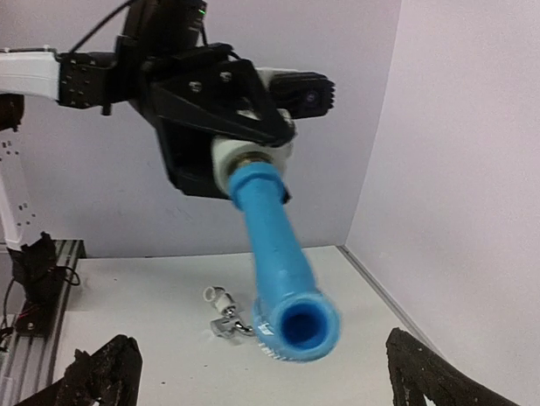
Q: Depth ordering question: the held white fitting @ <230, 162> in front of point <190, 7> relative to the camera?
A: yes
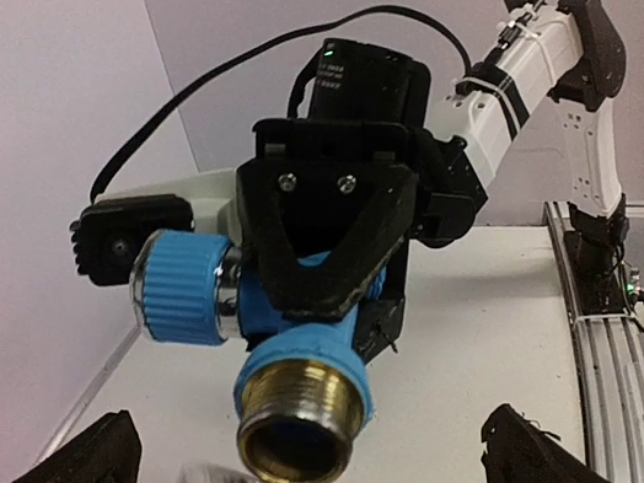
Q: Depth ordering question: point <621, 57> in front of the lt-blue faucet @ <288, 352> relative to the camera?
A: no
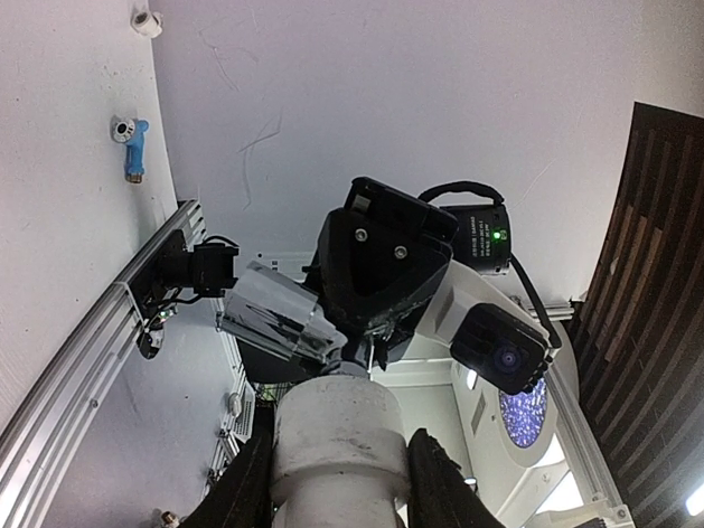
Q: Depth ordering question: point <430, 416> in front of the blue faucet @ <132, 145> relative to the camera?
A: no
